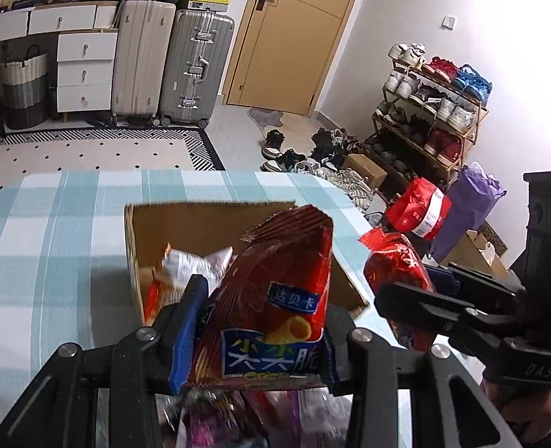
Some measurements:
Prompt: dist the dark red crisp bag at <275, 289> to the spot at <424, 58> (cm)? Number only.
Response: 242.5

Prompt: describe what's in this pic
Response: A black gripper holds a shiny dark red packet over an open box on a checked tablecloth, with another black gripper at the right and a room with luggage and footwear behind.

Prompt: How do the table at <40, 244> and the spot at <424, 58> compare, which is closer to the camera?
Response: table at <40, 244>

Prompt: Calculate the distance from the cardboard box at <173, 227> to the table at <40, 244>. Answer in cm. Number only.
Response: 23.2

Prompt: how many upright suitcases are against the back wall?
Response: two

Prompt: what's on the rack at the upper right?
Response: pairs of shoes

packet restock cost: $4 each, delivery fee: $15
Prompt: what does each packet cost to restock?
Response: Each packet costs $4 to restock.

